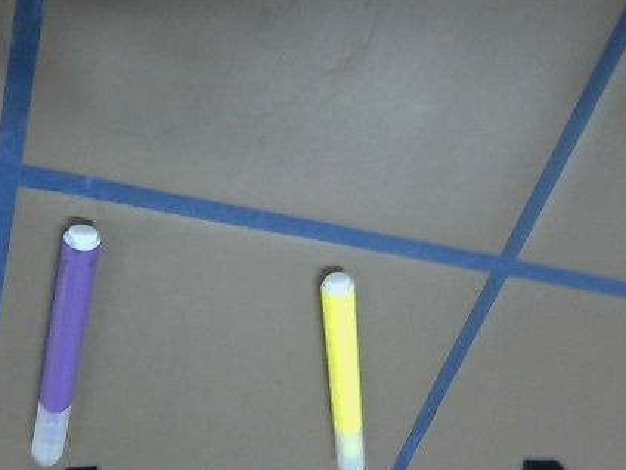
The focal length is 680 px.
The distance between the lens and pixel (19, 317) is 301 millimetres.
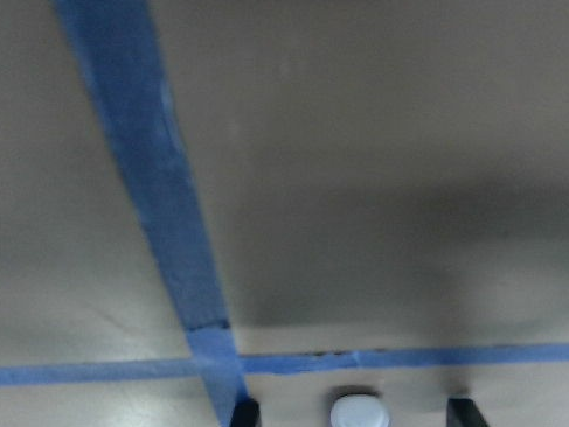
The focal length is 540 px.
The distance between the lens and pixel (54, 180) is 81 millimetres.
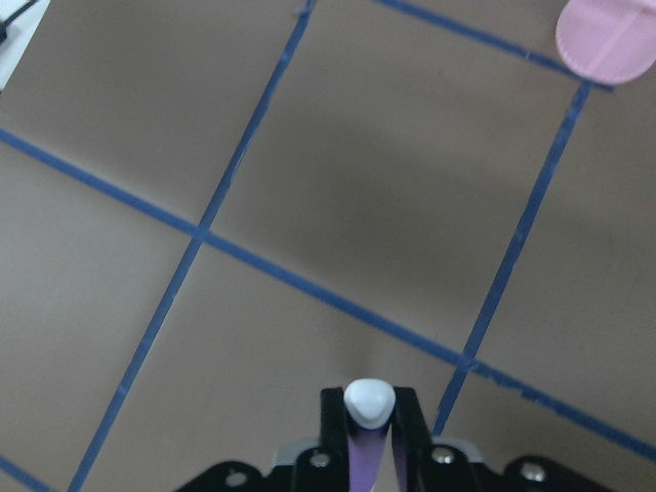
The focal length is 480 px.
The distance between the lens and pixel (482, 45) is 400 millimetres.
